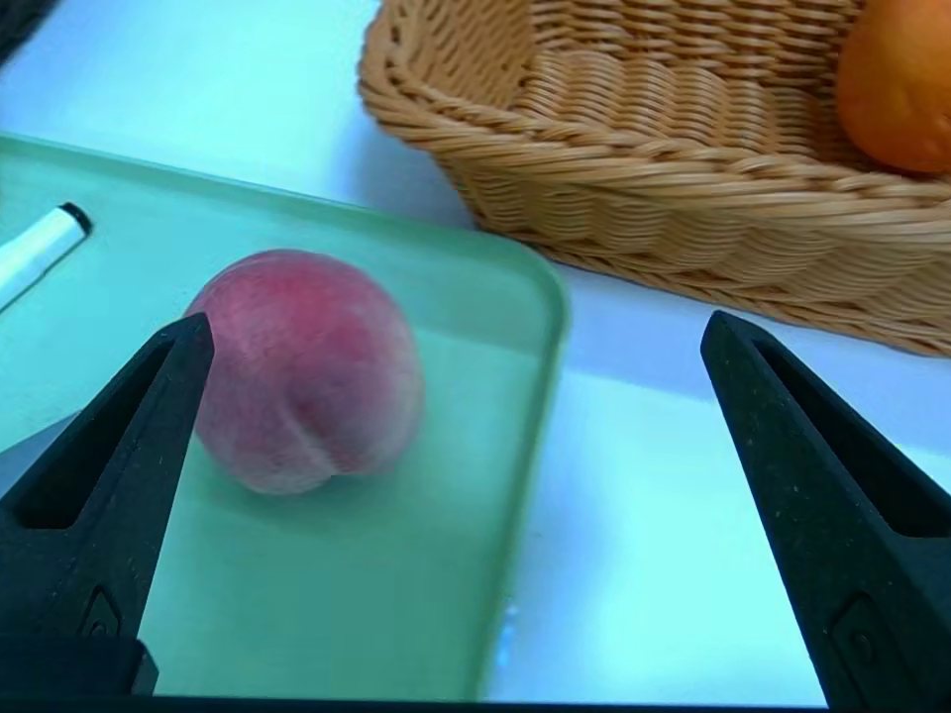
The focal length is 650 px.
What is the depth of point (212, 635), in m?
0.191
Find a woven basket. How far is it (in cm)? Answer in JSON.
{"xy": [726, 189], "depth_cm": 16.5}
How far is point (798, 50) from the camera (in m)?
0.285
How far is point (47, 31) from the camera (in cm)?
37.5
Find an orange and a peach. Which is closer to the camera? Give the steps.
Orange: pixel (933, 60), depth ≈ 21.5 cm
Peach: pixel (312, 402), depth ≈ 16.3 cm
Comparison: 16.3 < 21.5
Answer: peach
